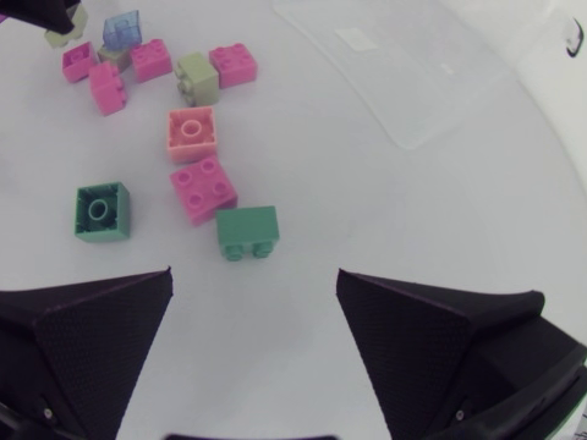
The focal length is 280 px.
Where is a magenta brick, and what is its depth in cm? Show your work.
Position in the image: (199, 181)
Opposite edges: (181, 201), (226, 178)
Size in the image = √((226 - 181)² + (201 - 178)²) = 51 px
True size ≈ 2.9 cm
Depth = focal length · true size / size in the image = 280 · 2.9 / 51 = 15.9 cm
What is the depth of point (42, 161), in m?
0.176
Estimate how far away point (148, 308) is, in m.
0.081
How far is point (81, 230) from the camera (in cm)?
14.4
